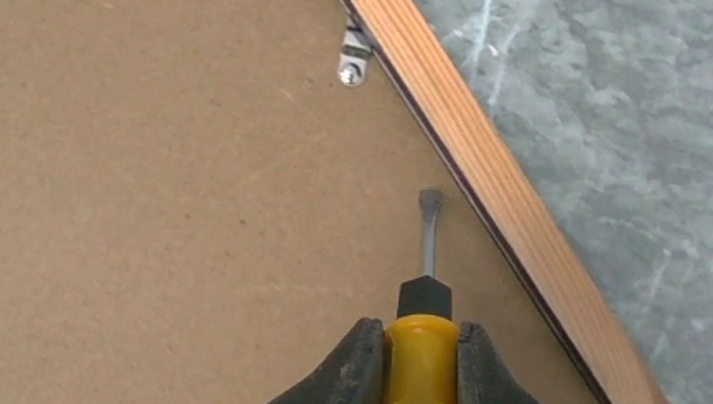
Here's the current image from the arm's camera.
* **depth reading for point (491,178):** 0.205 m.
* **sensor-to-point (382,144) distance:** 0.214 m.
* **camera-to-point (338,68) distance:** 0.216 m.
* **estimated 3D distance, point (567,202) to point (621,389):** 0.060 m.
